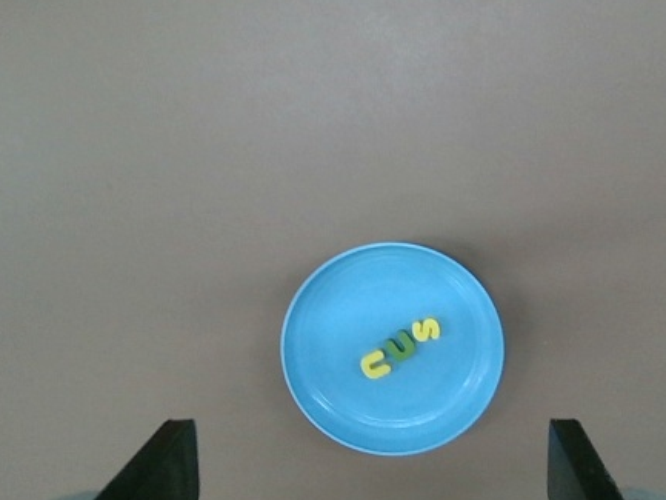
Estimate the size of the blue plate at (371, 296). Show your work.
Real size ≈ 19.8 cm
Opposite edges: (282, 349), (503, 349)
Apparent size = 503 - 282 = 221 px
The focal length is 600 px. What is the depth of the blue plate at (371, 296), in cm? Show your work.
Distance from the camera = focal length · real size / apparent size = 600 · 19.8 / 221 = 53.8 cm
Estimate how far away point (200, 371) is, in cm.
55.6
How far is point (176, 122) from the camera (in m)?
0.525
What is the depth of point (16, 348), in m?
0.553
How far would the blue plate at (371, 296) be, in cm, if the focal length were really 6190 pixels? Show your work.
Distance from the camera = focal length · real size / apparent size = 6190 · 19.8 / 221 = 554.6 cm
